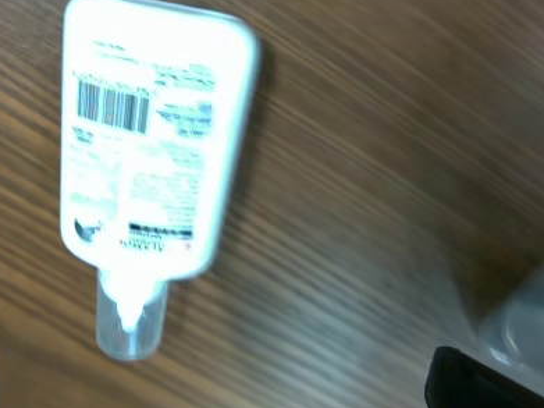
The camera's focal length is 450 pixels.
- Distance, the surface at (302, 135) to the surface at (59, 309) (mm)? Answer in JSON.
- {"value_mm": 146}
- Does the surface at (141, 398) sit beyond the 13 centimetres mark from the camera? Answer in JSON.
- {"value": true}
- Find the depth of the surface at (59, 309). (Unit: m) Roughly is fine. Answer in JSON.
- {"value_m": 0.21}
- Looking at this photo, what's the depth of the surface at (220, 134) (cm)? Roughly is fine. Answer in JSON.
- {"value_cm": 15}
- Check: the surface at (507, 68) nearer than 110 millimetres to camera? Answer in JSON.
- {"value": false}
